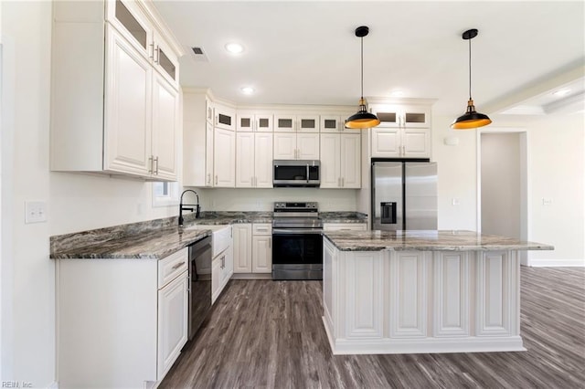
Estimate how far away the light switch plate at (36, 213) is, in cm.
136.0
